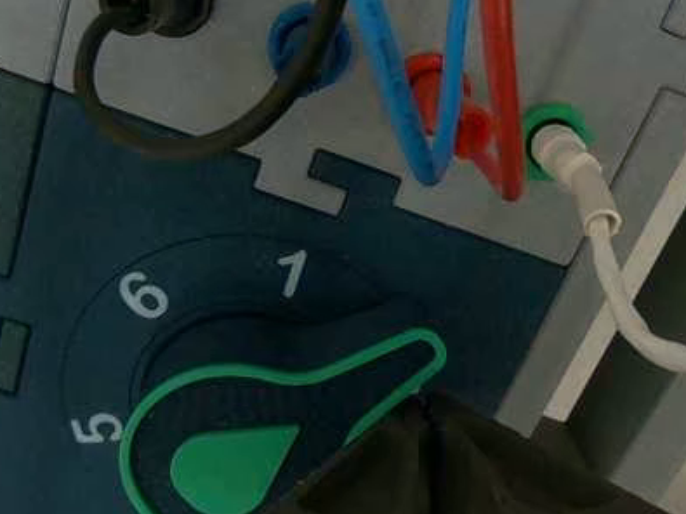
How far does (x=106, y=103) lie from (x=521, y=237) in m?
0.079

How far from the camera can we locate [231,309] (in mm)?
146

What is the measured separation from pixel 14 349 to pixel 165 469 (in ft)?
0.131

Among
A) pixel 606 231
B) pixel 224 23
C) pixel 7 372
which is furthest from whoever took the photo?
pixel 7 372

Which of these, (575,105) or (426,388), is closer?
(575,105)

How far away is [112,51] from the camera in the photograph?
129 millimetres

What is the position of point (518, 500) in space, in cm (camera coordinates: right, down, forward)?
(2.1, 3.0, 8.8)

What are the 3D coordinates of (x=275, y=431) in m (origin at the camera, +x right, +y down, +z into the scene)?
(-0.012, 0.031, 0.133)

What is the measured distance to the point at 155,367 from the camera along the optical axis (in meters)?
0.143

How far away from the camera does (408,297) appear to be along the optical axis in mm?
147

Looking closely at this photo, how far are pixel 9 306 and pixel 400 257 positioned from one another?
0.075m

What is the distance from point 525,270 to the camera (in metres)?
0.145

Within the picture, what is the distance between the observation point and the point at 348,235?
0.466 ft

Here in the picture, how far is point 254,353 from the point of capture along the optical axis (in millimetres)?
134

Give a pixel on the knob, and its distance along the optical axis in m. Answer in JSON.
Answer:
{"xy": [233, 379], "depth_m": 0.130}

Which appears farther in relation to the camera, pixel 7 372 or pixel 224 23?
pixel 7 372

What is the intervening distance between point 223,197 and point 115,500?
0.073 m

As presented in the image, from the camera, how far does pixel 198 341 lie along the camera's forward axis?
0.461ft
